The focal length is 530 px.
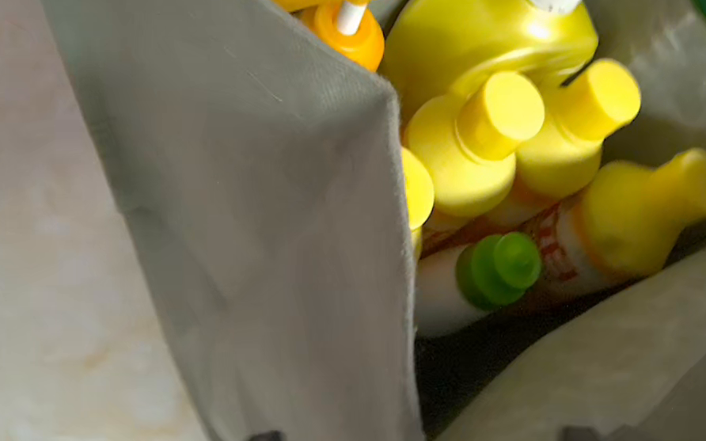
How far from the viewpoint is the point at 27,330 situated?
34.8cm

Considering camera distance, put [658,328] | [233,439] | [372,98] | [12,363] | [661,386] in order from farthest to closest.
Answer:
[12,363] → [233,439] → [658,328] → [661,386] → [372,98]

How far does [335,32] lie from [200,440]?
0.868ft

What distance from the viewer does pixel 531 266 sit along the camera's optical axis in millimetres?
230

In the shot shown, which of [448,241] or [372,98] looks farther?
[448,241]

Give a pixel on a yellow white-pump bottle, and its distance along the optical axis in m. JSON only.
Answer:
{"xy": [483, 28], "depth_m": 0.245}

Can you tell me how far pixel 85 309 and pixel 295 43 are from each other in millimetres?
301

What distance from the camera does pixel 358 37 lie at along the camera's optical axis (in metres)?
0.20

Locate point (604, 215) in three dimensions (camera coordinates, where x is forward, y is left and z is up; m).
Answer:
(0.244, -0.122, 0.002)

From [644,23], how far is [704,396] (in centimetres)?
16.7

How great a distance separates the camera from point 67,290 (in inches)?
14.13

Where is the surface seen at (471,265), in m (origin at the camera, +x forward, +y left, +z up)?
(0.238, -0.055, -0.018)

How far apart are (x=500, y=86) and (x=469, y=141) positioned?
0.94 inches

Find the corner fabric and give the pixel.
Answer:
(242, 167)

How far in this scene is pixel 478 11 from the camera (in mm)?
246

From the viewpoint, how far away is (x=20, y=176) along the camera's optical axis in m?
0.37

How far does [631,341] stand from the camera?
173mm

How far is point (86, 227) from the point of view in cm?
37.1

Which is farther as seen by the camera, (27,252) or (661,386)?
(27,252)
